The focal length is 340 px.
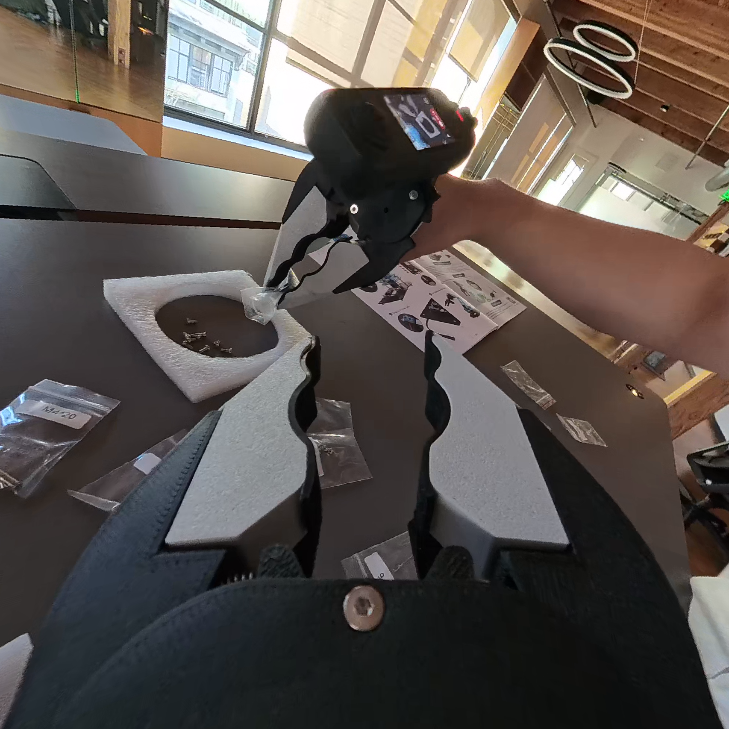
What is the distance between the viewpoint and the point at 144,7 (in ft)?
6.721

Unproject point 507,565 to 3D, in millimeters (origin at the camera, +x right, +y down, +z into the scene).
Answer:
(25, 35, 59)

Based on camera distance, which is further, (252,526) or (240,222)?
(240,222)

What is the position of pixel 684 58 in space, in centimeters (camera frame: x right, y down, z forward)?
(406.0, -387.5, 428.7)

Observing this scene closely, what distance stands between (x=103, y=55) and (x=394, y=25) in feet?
10.611

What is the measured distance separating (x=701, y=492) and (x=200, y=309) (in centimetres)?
359.2

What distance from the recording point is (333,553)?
189mm

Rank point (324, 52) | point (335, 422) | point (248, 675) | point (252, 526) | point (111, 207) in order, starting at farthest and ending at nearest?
point (324, 52)
point (111, 207)
point (335, 422)
point (252, 526)
point (248, 675)

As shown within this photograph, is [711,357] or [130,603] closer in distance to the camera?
[130,603]

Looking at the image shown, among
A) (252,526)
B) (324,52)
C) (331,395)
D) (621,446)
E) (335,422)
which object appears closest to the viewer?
(252,526)

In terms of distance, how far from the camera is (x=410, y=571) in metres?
0.198

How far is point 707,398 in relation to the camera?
1951mm

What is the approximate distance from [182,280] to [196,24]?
381.3 cm

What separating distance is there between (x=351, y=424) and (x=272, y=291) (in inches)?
5.10

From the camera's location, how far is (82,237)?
0.296 meters

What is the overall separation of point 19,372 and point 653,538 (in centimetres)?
50.3

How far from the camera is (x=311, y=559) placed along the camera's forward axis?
18.1cm

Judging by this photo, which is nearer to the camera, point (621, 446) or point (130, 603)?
point (130, 603)

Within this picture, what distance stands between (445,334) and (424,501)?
38.5 cm

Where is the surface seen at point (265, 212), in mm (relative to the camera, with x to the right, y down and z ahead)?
(-140, -215, 494)

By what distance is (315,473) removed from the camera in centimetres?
7.6

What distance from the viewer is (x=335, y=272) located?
0.871 feet

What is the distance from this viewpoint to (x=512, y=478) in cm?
7.3
